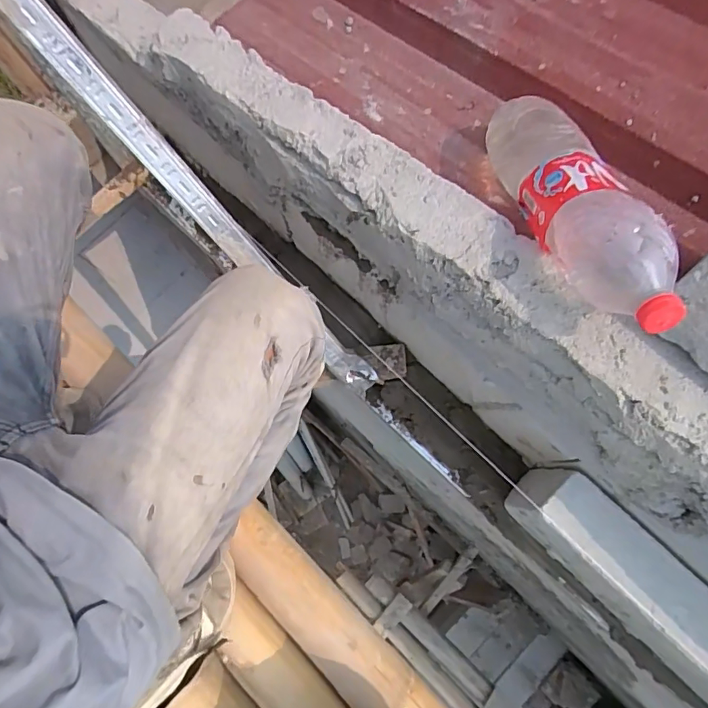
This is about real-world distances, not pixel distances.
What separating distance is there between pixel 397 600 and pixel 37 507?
1.857 m

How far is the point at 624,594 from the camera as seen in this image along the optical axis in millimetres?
573

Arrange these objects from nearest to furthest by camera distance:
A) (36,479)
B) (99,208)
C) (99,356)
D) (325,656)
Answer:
(36,479) → (325,656) → (99,356) → (99,208)

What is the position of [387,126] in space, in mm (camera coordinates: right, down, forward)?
(44, -296, 650)

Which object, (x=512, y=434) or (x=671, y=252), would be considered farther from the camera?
(x=512, y=434)

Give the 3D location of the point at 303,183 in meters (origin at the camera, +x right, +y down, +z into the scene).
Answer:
(-0.061, -0.206, 0.602)

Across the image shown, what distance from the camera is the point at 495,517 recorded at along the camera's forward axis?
0.809 m

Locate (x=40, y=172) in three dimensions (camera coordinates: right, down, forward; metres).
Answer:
(-0.280, -0.163, 0.448)

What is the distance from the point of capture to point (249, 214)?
0.907 m

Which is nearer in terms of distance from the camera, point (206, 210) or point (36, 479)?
point (36, 479)

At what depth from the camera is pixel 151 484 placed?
40.6 centimetres

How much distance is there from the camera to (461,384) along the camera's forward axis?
757 mm

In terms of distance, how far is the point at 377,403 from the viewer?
0.855 metres

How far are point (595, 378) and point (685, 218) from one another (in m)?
0.257

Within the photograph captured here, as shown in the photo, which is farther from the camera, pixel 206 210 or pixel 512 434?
pixel 512 434

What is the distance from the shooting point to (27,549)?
369 millimetres

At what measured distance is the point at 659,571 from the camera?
0.566 m

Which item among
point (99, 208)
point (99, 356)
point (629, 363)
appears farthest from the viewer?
point (99, 208)

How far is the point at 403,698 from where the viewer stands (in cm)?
64.7

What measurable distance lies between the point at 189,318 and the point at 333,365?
31.9cm

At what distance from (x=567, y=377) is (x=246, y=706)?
0.585 m

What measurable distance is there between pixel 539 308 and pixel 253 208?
1.950 feet

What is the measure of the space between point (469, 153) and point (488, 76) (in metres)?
0.108
